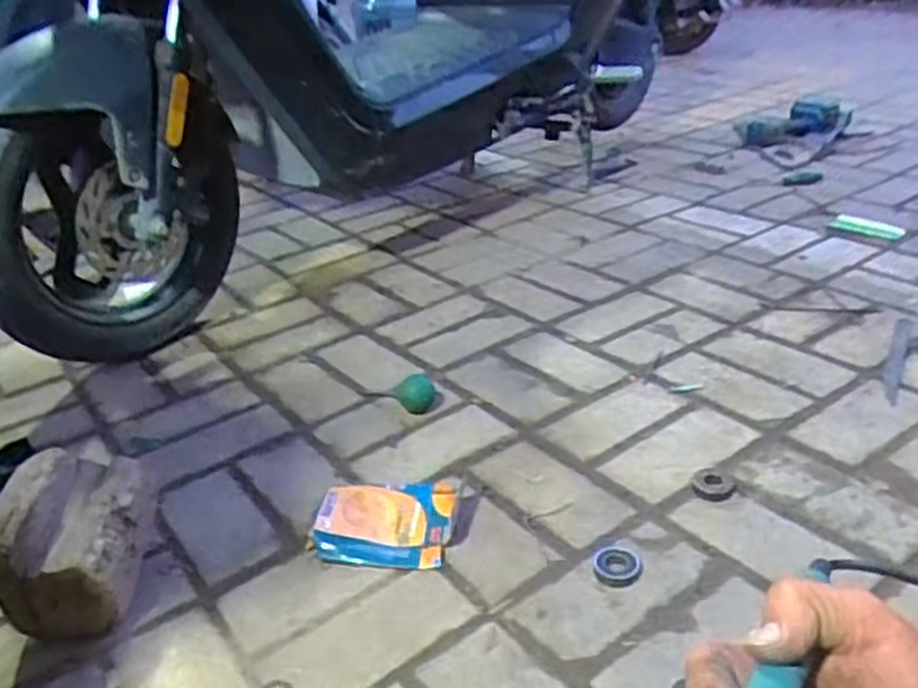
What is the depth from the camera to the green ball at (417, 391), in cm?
103.2
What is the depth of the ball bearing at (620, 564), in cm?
74.9
